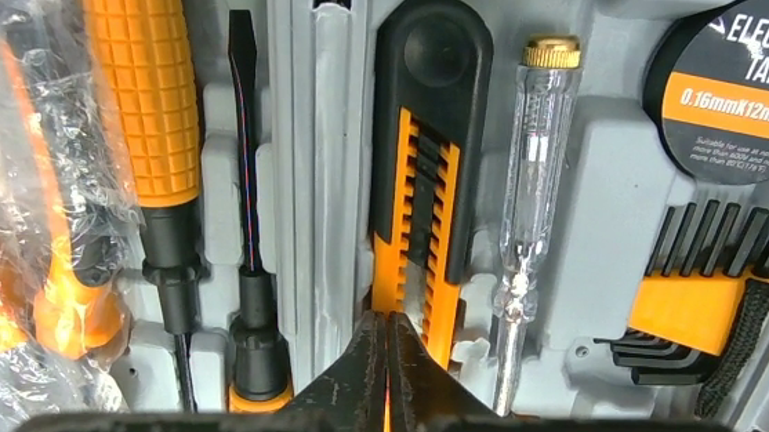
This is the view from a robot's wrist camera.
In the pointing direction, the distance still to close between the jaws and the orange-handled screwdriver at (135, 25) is 1.3 inches.
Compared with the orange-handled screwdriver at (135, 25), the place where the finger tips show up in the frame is lower.
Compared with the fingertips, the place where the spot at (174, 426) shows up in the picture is lower.
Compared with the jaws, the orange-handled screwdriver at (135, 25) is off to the left.
